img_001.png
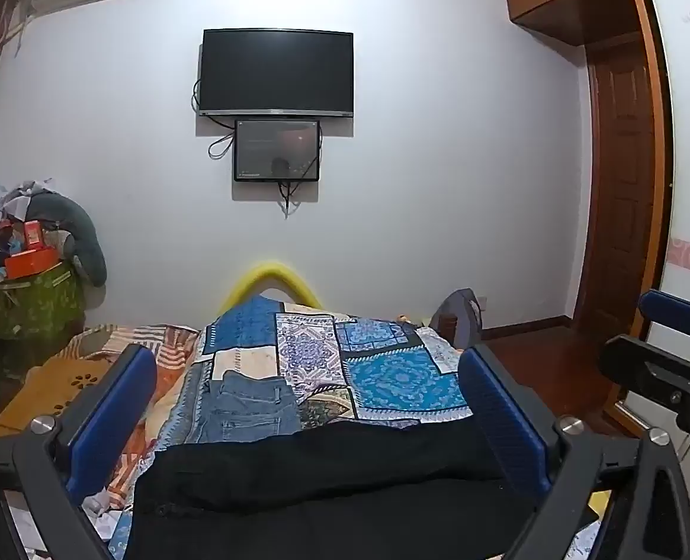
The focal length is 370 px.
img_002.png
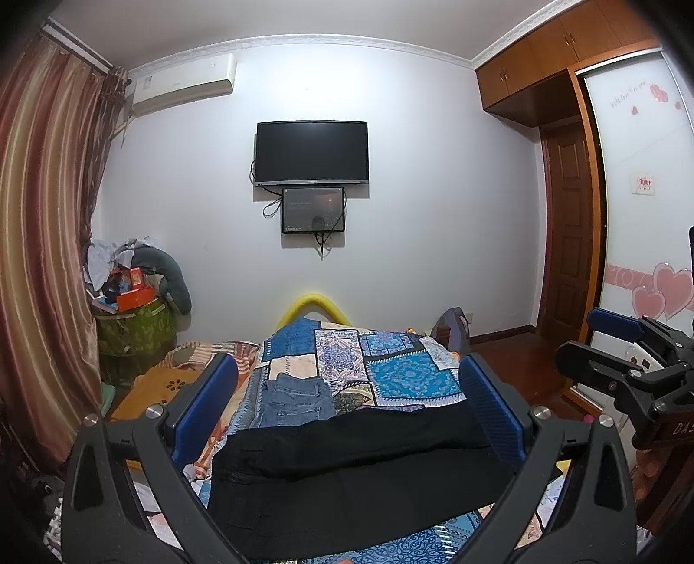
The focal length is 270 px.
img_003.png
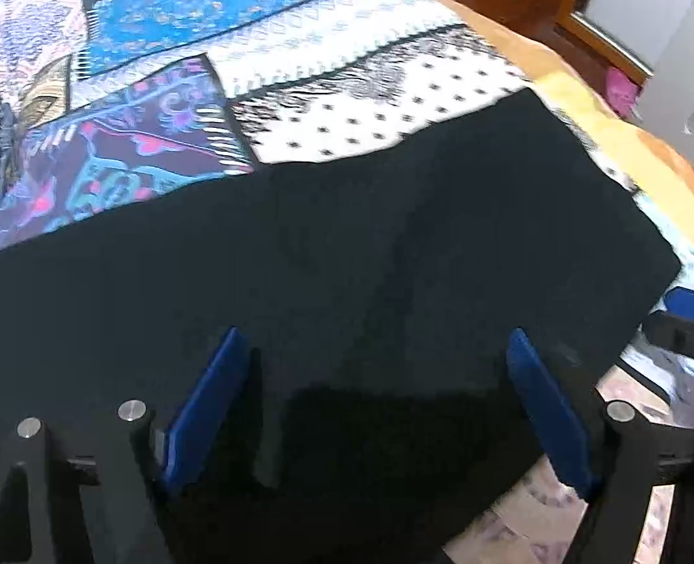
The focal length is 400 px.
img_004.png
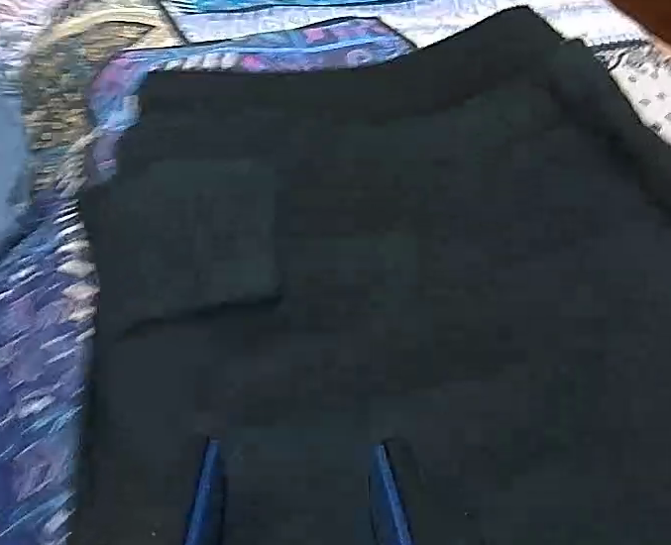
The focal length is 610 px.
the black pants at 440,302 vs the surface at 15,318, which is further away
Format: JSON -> {"value": "surface at 15,318"}
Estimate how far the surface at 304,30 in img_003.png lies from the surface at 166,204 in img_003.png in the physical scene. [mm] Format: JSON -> {"value_mm": 219}
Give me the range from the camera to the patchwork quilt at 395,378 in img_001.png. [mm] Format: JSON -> {"value_mm": 835}
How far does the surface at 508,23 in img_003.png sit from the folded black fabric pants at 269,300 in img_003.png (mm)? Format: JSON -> {"value_mm": 1448}
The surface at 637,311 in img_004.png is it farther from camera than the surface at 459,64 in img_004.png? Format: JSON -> {"value": false}
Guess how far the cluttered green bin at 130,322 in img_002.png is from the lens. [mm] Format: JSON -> {"value_mm": 1130}
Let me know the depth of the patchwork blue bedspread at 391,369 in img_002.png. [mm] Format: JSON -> {"value_mm": 830}
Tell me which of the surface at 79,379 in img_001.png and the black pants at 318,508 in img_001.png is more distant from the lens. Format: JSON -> {"value": "surface at 79,379 in img_001.png"}
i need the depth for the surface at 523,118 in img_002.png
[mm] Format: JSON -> {"value_mm": 1595}
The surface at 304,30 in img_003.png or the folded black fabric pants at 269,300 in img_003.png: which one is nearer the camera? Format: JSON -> {"value": "folded black fabric pants at 269,300 in img_003.png"}
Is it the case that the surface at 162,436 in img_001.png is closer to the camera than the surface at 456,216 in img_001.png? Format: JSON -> {"value": true}
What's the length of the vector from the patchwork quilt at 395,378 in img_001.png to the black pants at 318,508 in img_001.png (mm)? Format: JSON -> {"value_mm": 465}
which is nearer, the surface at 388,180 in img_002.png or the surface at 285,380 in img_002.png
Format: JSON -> {"value": "surface at 285,380 in img_002.png"}
